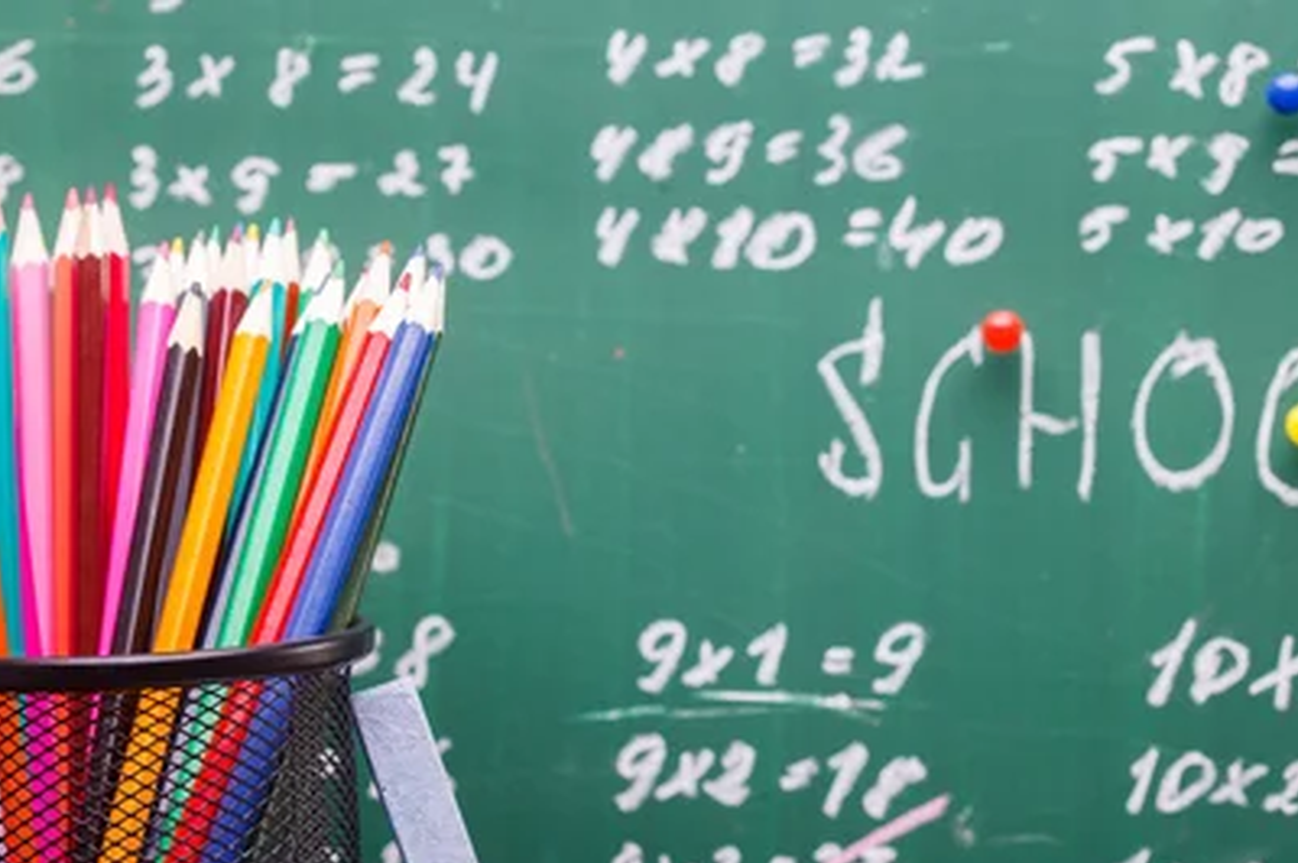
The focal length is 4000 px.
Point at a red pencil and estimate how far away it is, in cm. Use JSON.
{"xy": [63, 426], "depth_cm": 77.5}
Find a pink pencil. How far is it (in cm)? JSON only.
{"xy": [34, 420], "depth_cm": 77.4}
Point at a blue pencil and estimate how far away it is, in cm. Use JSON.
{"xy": [277, 708], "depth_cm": 77.6}
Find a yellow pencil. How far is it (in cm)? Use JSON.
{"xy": [150, 728], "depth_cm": 76.6}
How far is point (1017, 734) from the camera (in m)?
0.934
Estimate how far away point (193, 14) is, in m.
0.921
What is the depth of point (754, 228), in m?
0.927
